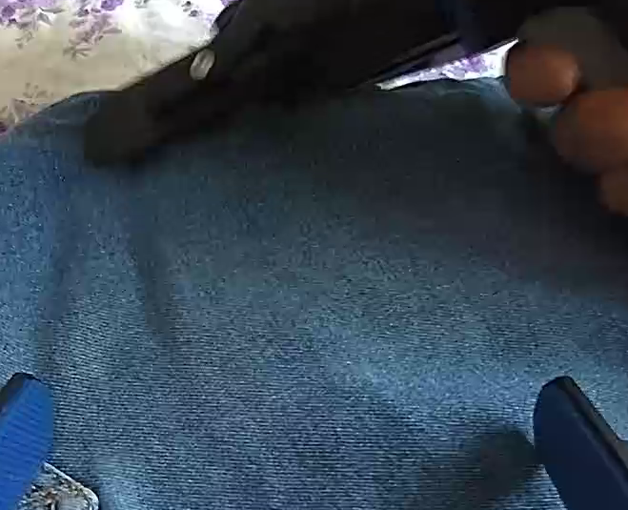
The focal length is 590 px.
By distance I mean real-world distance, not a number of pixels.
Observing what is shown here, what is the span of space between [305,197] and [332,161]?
0.014m

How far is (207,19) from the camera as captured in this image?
0.686ft

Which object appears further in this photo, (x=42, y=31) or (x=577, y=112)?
(x=42, y=31)

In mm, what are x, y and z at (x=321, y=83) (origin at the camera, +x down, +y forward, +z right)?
(-41, 136, 2)

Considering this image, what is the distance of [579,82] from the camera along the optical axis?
0.415 ft

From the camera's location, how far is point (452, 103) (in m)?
0.171

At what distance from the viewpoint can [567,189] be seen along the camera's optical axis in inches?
6.42

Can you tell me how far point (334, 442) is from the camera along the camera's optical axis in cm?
10.9

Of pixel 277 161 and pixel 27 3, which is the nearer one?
pixel 277 161

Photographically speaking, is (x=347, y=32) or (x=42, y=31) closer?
(x=347, y=32)

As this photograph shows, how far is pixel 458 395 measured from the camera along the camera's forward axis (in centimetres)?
12.1

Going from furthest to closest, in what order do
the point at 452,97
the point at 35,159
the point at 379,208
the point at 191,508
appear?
the point at 452,97 → the point at 379,208 → the point at 35,159 → the point at 191,508

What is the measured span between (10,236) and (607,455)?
0.387ft

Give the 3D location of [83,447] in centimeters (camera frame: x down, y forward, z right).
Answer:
(3.5, 9.5, -4.1)

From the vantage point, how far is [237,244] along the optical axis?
0.132 metres

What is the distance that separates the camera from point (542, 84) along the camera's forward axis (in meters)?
0.128

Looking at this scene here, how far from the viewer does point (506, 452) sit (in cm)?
11.4

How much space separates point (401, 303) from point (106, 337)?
0.065 metres

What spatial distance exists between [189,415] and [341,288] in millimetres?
46

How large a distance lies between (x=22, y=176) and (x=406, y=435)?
9.8 cm

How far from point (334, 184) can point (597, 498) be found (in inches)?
3.82

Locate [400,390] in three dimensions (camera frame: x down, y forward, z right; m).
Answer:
(0.028, 0.119, 0.018)

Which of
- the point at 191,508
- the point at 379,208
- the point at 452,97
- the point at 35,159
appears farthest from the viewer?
the point at 452,97
